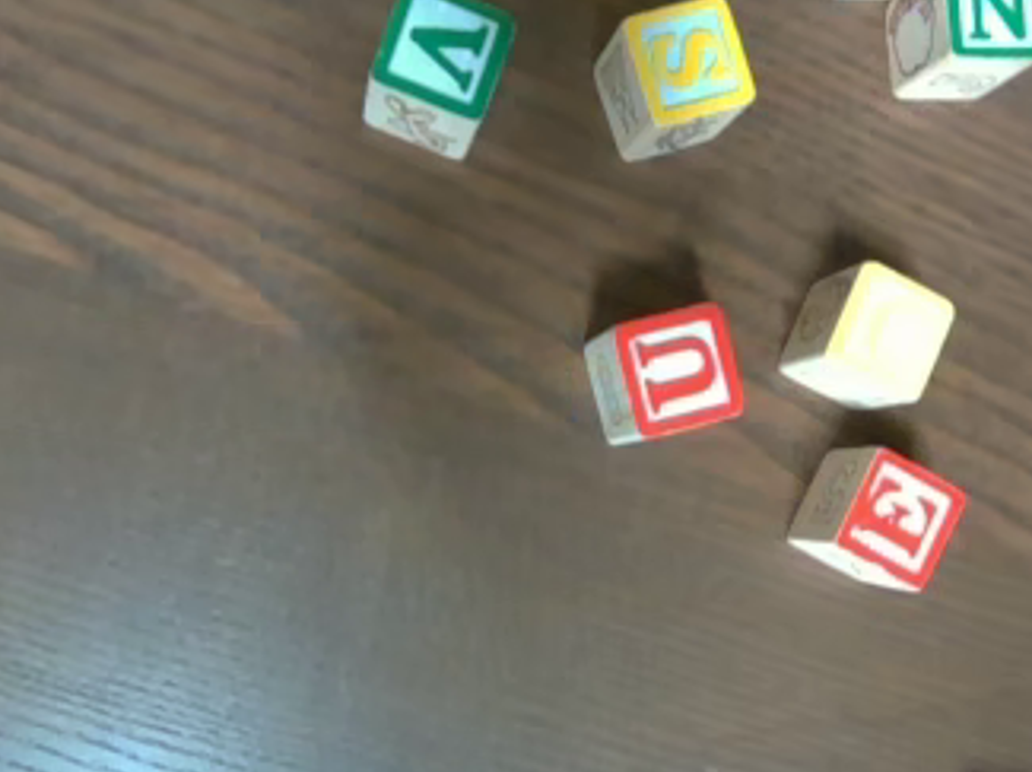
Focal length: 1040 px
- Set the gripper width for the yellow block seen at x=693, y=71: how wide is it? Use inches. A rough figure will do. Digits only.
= 1
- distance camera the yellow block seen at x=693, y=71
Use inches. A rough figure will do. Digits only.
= 11
